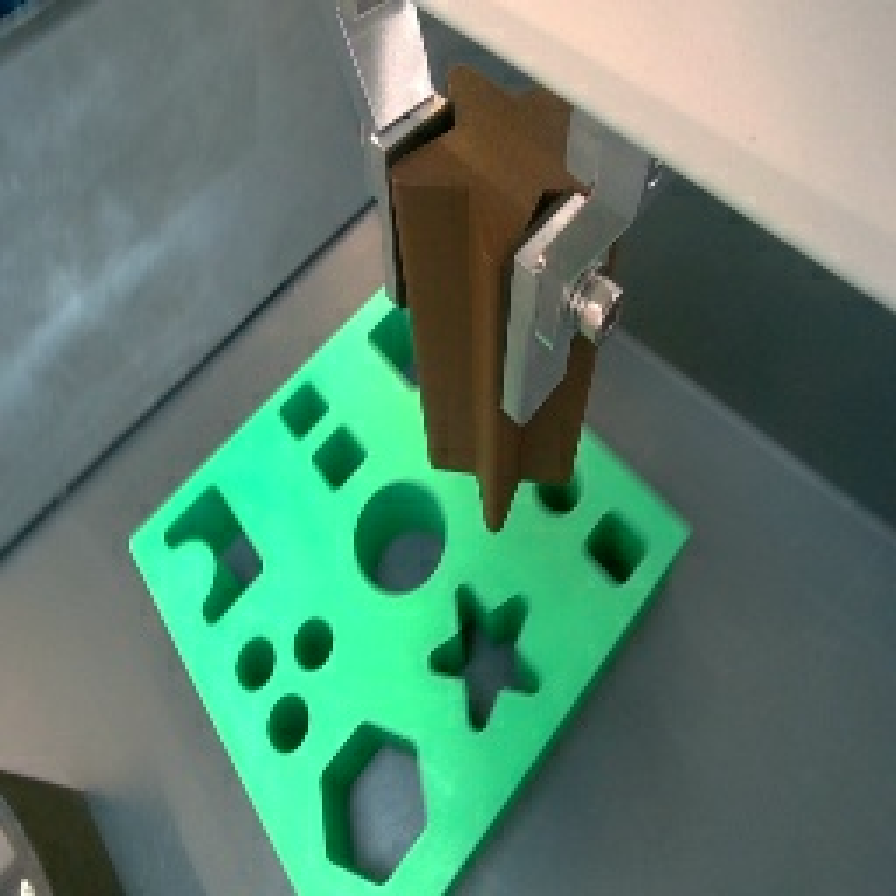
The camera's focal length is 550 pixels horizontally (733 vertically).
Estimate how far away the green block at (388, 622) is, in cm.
29.4
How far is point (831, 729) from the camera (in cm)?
28.6
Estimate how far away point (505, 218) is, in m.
0.12
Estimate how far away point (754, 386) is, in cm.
34.6
